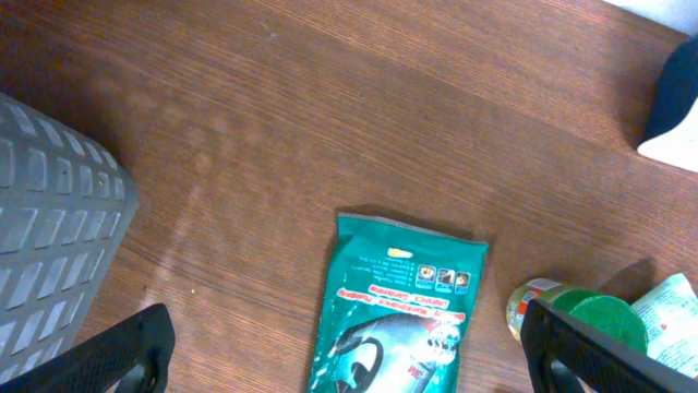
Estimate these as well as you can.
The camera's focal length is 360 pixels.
In which direction, leftward or rightward from the camera, would a sideways sweep of the green-lidded jar bring it into contact with the green packet at (406, 269)?

leftward

If the picture were reflected across its vertical centre line, is the green-lidded jar then to the left or right of the green packet at (406, 269)?

left

With the least rotation, the arm should get the white packet at (668, 307) off the edge of the image. Should the camera yaw left or right?

left

To close the horizontal gap between the white packet at (668, 307) and the gripper by moving only the white packet at (668, 307), should it be shifted right or left?

left

